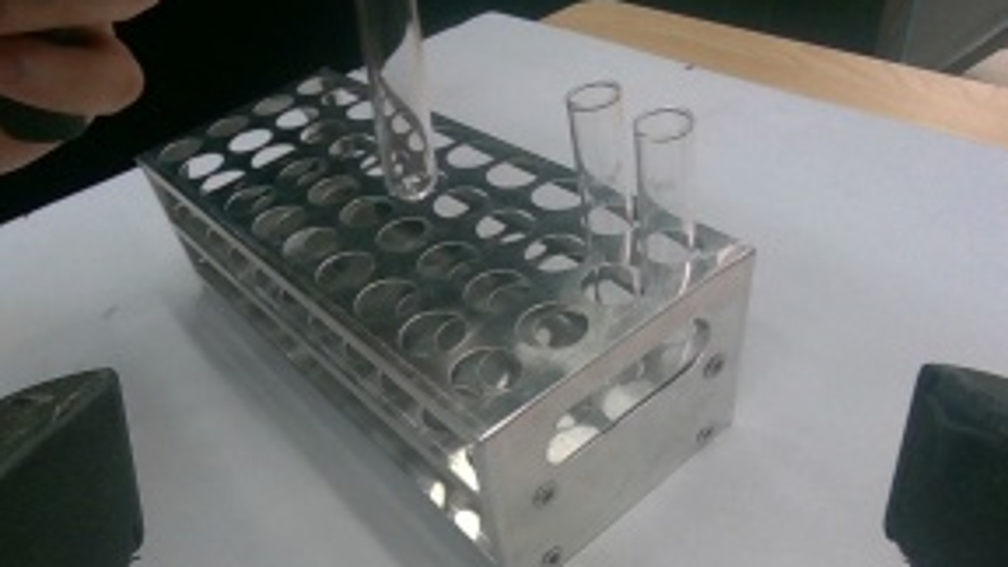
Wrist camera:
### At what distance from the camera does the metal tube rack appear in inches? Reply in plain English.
The metal tube rack has a depth from the camera of 8.4 inches.

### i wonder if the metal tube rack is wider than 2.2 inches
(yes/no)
yes

